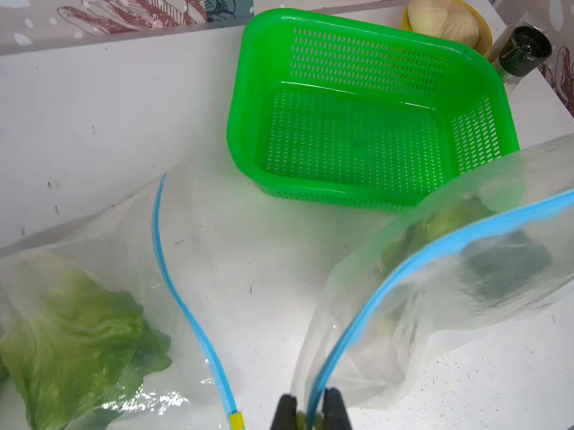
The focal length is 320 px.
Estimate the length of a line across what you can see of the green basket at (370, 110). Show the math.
Physical size ≈ 37.3 cm
Opposite edges: (233, 93), (517, 143)
Size in pixels = √((517 - 233)² + (143 - 93)²) = 288 px
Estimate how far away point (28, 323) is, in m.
0.261
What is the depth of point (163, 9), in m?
0.536
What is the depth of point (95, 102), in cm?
45.8
